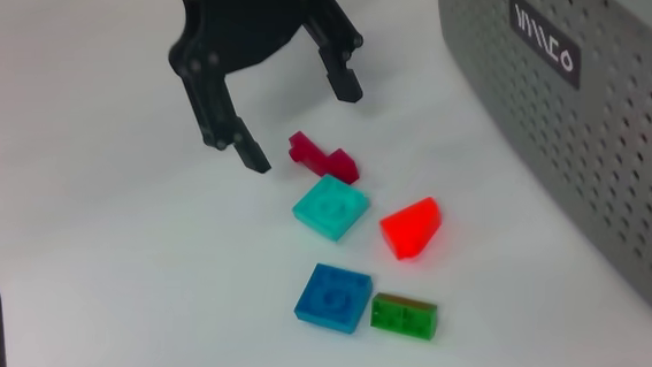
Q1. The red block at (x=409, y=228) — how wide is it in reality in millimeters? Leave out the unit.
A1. 24

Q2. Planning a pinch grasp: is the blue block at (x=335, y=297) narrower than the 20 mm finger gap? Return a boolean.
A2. false

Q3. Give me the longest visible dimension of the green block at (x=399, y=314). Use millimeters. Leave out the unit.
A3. 32

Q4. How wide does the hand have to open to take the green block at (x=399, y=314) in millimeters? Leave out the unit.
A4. 17

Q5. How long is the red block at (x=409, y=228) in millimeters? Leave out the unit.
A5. 33

